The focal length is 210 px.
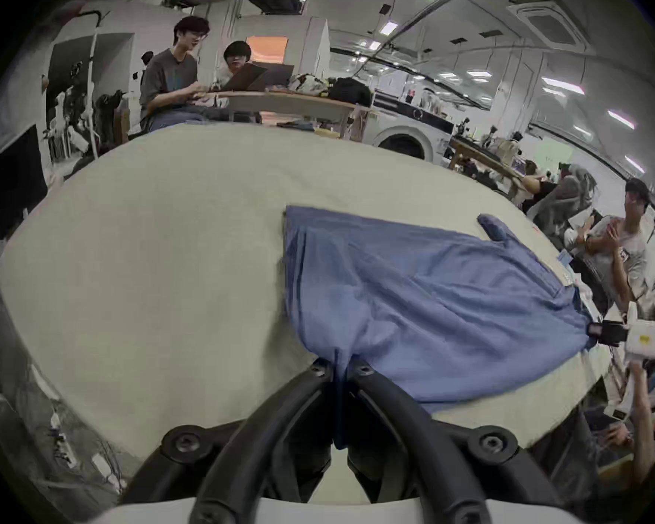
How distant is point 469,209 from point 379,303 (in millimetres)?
563

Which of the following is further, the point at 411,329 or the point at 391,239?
the point at 391,239

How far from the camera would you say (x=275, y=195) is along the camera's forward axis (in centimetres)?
33.6

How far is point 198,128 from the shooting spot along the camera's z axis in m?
0.706

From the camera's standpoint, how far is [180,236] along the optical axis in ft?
0.744

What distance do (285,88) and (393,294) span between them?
143.8cm

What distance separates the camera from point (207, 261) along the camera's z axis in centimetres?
21.0

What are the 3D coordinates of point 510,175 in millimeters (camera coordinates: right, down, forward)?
(1457, -706, 1179)

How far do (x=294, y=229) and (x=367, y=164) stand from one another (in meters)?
0.473

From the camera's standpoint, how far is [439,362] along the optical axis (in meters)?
0.152

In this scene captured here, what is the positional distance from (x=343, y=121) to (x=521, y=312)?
1.353 m

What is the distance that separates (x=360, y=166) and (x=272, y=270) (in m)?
0.476

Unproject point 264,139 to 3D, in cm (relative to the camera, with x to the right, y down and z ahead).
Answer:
(-22.2, -42.3, 63.5)

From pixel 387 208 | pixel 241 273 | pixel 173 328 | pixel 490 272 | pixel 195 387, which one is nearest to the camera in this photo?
pixel 195 387

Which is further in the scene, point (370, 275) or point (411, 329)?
point (370, 275)

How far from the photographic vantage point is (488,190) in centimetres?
94.4

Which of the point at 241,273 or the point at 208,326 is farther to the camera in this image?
the point at 241,273

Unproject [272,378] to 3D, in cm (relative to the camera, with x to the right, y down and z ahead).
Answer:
(-4.3, 9.0, 14.4)

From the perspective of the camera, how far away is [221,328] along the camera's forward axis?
0.537 feet

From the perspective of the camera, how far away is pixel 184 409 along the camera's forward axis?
108 mm

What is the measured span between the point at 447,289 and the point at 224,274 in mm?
245

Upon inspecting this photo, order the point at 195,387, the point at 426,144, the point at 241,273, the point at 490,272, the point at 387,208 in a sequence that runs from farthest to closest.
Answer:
1. the point at 426,144
2. the point at 387,208
3. the point at 490,272
4. the point at 241,273
5. the point at 195,387

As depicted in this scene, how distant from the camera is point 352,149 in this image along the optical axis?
2.462 feet
